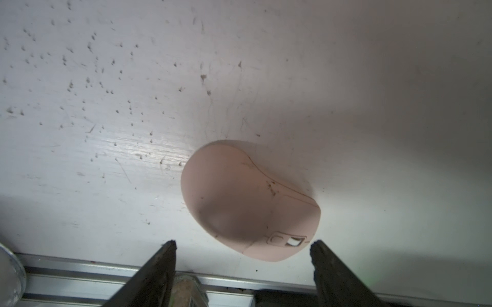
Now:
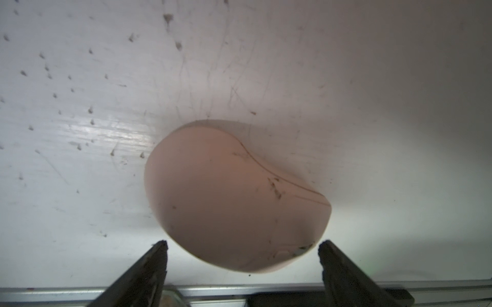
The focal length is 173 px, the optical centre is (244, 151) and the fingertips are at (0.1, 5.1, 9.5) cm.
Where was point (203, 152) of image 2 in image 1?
[222, 162]
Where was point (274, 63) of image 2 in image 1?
[272, 101]
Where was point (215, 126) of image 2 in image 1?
[230, 144]
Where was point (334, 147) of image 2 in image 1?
[323, 161]
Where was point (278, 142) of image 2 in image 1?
[277, 156]
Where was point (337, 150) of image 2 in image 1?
[325, 164]
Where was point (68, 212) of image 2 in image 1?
[127, 203]
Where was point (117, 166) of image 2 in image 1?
[163, 171]
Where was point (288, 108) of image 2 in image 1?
[284, 131]
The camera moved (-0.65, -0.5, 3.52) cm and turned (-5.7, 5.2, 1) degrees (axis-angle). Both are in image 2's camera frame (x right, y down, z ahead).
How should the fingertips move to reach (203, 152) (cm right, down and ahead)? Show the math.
Match in image 1: (222, 162)
Lens distortion: small
Without the rotation = (222, 162) rotated by (5.7, -5.2, -1) degrees = (206, 145)
Shift in y = 145 − 152 = -7 px, too small to triangulate
Depth by eye ≈ 8.8 cm
Right of the camera = (x − centre x) × depth / focal length = (203 − 244) × 8.8 / 173 = -2.1 cm
Down from the camera = (y − centre y) × depth / focal length = (152 − 151) × 8.8 / 173 = 0.1 cm
From the fingertips = (right, down, depth) − fingertips = (-2.1, 0.1, 8.8) − (0.1, 5.1, 9.5) = (-2.2, -5.0, -0.7) cm
Between the fingers? no
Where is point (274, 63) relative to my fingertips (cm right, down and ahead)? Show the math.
Match in image 1: (272, 101)
Lens distortion: small
Without the rotation = (272, 101) rotated by (5.7, -5.2, -1) degrees = (256, 82)
Shift in y = 82 − 63 = 19 px
Pixels from centre = 82 − 151 = -69 px
Depth = (focal length × move down − pixels from centre × move ahead) / shift = (173 × (-0.5) − (-69) × 3.52) / 19 = (-86.5 − (-242.88)) / 19 = 156.38 / 19 = 8.2 cm
Right of the camera ≈ 1.4 cm
Down from the camera ≈ -3.9 cm
From the fingertips = (right, down, depth) − fingertips = (1.4, -3.9, 8.2) − (0.1, 5.1, 9.5) = (1.3, -9.0, -1.3) cm
Between the fingers? no
